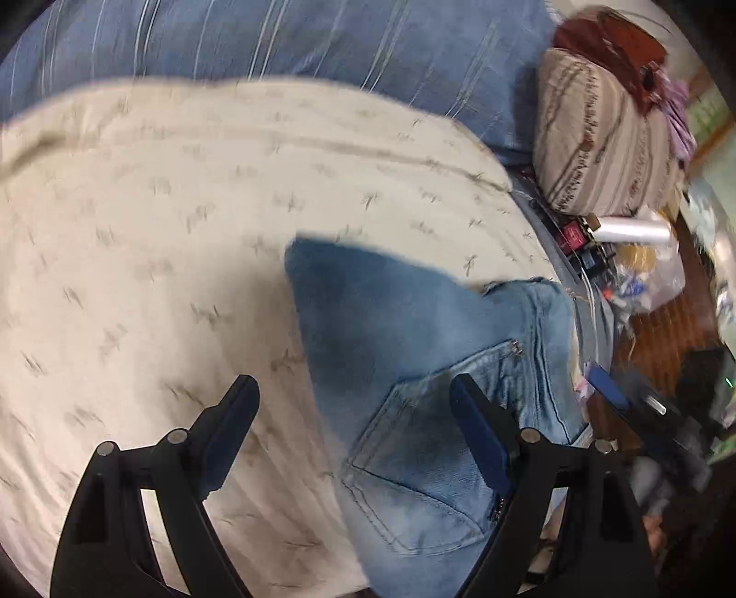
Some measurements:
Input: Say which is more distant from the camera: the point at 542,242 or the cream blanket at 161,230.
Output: point at 542,242
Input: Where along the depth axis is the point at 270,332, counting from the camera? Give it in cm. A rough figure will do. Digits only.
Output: 15
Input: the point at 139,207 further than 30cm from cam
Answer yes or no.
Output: no
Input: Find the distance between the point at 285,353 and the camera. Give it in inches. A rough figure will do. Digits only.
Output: 6
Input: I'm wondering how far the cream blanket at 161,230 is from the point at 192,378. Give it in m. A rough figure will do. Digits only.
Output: 0.10
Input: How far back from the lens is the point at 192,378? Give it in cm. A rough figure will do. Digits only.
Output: 13
